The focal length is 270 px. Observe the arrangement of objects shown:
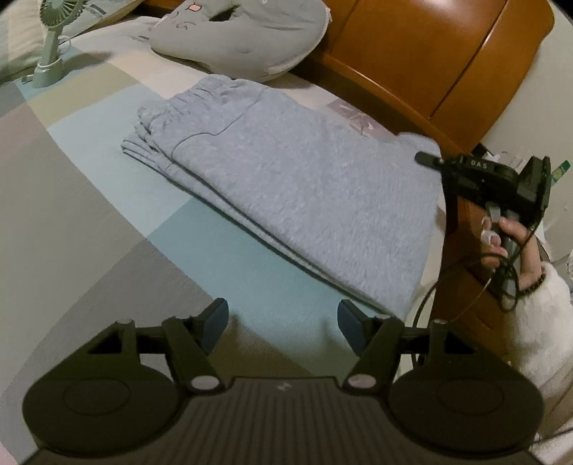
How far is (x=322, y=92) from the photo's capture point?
489mm

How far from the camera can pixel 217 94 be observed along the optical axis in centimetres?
28.8

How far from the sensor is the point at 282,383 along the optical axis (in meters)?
0.06

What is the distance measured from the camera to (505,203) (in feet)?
0.77

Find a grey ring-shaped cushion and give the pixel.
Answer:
[236, 36]

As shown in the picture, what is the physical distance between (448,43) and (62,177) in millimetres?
648

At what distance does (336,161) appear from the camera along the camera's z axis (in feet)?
0.97

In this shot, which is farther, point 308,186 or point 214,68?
point 214,68

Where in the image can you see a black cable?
[441, 279]

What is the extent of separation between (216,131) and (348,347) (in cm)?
24.8

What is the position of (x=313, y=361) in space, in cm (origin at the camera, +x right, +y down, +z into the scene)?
(2.4, 9.8, 19.9)

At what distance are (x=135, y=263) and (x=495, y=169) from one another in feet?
1.21

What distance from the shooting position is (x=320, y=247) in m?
0.23

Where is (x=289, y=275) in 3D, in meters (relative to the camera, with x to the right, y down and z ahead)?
(0.006, 0.032, 0.235)

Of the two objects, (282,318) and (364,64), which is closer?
(282,318)

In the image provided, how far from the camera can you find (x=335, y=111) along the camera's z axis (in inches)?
17.71

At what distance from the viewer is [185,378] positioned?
0.06 m

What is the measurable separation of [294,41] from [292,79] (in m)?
0.11

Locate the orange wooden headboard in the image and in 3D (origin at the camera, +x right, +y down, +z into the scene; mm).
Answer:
[429,54], at (285, -364, 365)

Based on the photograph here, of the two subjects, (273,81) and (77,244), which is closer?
(77,244)

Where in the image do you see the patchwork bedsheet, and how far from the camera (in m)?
(89,179), 0.210 m

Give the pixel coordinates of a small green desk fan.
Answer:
(53,42)
